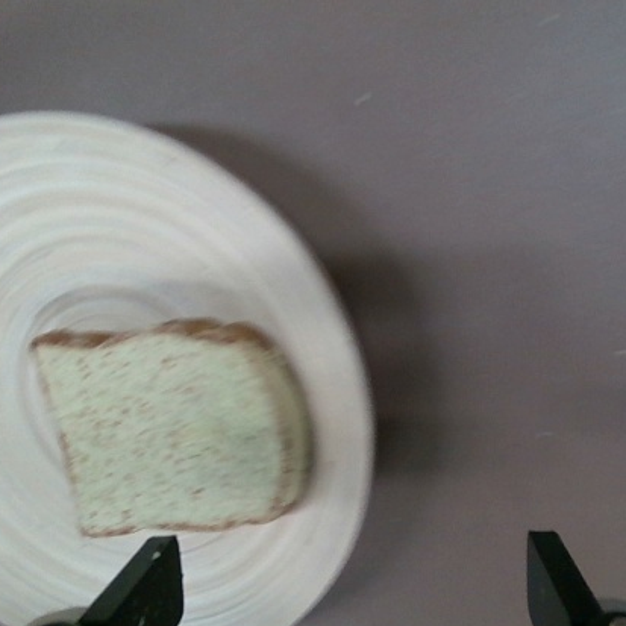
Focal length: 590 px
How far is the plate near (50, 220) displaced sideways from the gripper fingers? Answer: Left 6.4 inches.
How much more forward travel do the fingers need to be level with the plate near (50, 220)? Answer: Approx. 5.8 inches.
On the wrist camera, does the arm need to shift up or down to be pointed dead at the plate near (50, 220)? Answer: Up.
